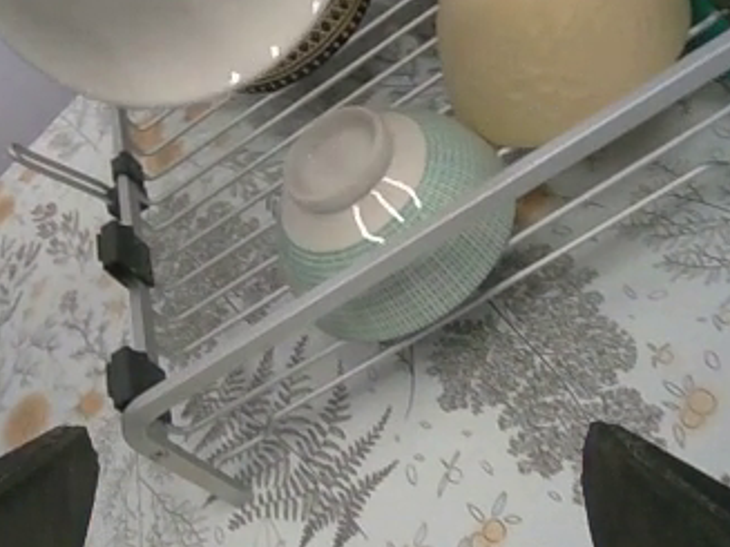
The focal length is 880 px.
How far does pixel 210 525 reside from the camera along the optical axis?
0.424 metres

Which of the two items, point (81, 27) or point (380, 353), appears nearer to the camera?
point (81, 27)

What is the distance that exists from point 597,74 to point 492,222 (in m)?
0.071

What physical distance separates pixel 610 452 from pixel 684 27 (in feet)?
0.911

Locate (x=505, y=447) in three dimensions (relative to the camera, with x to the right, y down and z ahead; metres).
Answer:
(0.059, 0.074, 0.369)

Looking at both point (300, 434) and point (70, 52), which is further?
point (300, 434)

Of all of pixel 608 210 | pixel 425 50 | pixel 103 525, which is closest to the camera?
pixel 608 210

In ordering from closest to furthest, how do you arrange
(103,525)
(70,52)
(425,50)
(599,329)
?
1. (70,52)
2. (599,329)
3. (103,525)
4. (425,50)

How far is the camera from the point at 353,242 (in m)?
0.349

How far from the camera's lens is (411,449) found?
1.283 feet

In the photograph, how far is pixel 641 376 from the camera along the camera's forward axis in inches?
13.98

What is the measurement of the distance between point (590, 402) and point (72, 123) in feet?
1.655

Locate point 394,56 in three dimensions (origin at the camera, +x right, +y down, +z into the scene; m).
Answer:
(0.017, -0.130, 0.539)

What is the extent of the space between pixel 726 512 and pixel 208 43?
20.2 centimetres

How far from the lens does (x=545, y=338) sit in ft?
1.269

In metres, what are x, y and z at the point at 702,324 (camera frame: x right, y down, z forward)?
(0.135, 0.021, 0.354)

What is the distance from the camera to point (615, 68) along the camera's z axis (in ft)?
1.162

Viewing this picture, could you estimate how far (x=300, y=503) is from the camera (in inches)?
15.96

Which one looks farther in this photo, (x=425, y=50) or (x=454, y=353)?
(x=425, y=50)

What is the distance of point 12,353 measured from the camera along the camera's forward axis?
1.917 feet

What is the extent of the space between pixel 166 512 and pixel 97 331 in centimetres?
15.1

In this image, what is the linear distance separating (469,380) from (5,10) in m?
0.248

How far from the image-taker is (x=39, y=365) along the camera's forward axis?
0.561 meters
